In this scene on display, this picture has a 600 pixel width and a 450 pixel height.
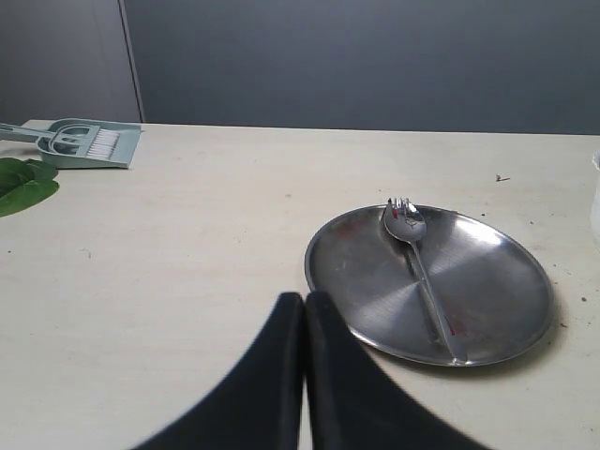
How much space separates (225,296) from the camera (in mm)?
387

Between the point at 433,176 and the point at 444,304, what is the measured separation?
0.231m

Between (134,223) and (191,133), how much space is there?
9.06 inches

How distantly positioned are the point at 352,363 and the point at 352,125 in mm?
992

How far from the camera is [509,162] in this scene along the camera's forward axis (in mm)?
608

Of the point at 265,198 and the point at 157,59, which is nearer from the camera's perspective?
the point at 265,198

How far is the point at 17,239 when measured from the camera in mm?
447

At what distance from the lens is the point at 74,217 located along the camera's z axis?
0.480 m

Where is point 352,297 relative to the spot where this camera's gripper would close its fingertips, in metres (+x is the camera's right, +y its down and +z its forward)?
(0.044, 0.046, 0.265)

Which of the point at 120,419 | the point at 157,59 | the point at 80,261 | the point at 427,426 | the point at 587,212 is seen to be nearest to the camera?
the point at 427,426

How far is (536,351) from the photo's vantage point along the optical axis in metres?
0.345

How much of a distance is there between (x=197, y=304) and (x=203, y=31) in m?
0.728

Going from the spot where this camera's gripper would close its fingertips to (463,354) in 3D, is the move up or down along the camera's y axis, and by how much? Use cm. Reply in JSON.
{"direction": "down", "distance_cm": 7.4}

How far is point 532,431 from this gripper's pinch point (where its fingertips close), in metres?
0.250

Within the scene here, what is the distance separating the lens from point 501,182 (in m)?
0.563

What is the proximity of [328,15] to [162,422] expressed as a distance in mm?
824

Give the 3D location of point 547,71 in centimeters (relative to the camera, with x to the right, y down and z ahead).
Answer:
(51.9, -27.6, 96.9)

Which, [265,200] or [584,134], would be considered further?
[584,134]

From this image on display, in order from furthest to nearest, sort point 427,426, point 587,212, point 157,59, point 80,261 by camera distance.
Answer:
point 157,59
point 587,212
point 80,261
point 427,426

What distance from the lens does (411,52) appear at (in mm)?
954

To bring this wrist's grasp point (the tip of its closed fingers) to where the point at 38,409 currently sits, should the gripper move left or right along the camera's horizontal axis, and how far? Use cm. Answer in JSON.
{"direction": "left", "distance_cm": 16.7}

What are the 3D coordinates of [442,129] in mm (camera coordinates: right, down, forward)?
(324, -168, 1044)

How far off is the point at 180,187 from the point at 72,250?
0.141 m

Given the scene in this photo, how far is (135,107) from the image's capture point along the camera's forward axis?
1059mm

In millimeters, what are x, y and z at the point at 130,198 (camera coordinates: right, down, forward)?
(-186, -7, 515)

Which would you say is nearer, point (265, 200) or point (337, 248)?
point (337, 248)

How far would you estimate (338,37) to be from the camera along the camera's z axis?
3.096 ft
